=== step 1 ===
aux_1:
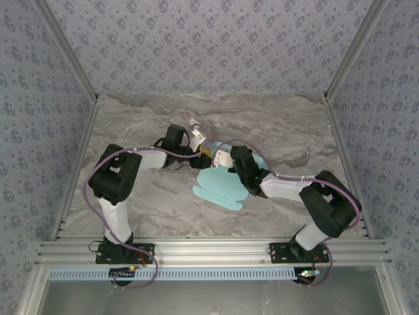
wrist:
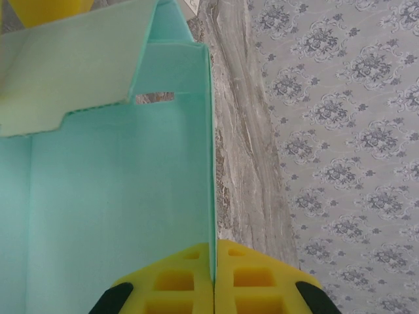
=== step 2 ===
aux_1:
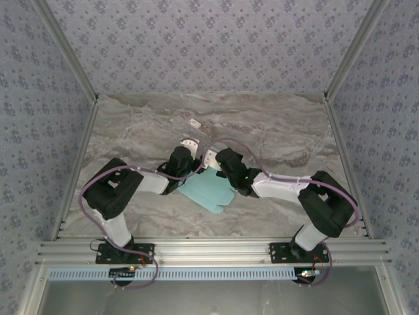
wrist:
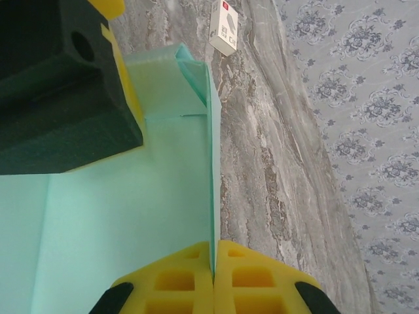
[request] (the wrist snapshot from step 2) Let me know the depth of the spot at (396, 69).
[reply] 38.8 cm
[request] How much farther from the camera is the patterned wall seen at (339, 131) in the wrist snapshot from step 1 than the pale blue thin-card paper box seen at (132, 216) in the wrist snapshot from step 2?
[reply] 30.5 cm
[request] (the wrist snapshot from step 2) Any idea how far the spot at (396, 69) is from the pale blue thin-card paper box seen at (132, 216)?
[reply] 44.6 cm
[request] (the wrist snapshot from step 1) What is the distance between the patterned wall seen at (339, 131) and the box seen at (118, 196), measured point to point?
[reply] 41.9 cm
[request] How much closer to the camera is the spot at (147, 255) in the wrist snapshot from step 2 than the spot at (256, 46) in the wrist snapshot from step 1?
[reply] 30.5 cm
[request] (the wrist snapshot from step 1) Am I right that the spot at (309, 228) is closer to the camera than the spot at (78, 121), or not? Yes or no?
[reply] no
